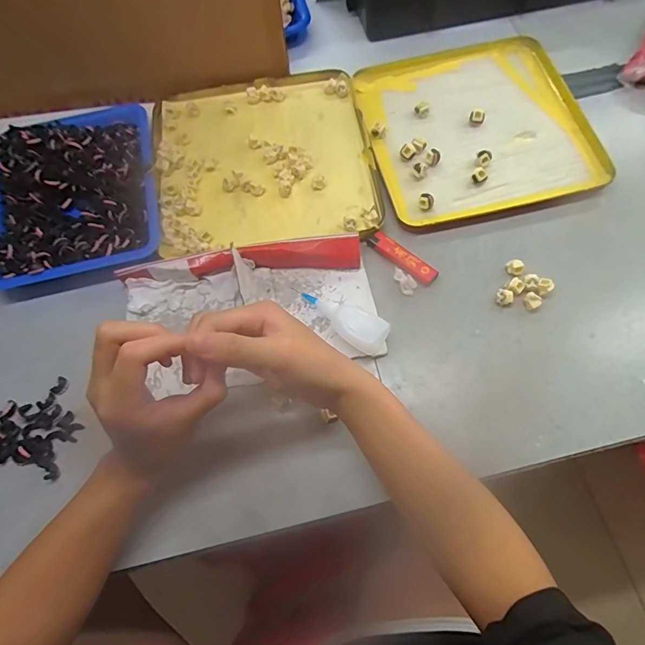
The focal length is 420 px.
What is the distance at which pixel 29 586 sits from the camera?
289 mm

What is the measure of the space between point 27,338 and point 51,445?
11.2 cm

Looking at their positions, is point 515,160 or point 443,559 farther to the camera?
point 515,160

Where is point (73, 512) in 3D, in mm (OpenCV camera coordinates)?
(-177, 136, 303)

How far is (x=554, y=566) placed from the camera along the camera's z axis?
40.25 inches

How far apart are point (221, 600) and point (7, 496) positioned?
24.3 centimetres

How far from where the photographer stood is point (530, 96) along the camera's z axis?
49.4cm

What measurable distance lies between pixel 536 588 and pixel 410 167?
16.07 inches

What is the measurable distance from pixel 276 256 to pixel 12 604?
0.331 meters

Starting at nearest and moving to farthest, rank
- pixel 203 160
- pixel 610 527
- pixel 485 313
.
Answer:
pixel 485 313
pixel 203 160
pixel 610 527

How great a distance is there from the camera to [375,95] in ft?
1.686

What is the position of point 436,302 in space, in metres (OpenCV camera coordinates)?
(0.112, -0.019, 0.407)

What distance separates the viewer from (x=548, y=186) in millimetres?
448

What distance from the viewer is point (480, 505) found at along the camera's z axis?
0.297m

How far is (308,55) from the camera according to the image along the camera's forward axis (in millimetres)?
565

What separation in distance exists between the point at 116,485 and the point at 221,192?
316mm

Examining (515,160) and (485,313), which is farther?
(515,160)

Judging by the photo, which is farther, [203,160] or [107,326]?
[203,160]

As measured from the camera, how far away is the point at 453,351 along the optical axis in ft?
1.259

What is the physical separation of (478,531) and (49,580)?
0.301m

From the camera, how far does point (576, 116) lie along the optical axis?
47.5 cm

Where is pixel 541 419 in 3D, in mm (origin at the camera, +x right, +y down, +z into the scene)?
(188, 83, 349)

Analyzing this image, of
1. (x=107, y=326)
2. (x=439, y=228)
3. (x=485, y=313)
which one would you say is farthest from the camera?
(x=439, y=228)
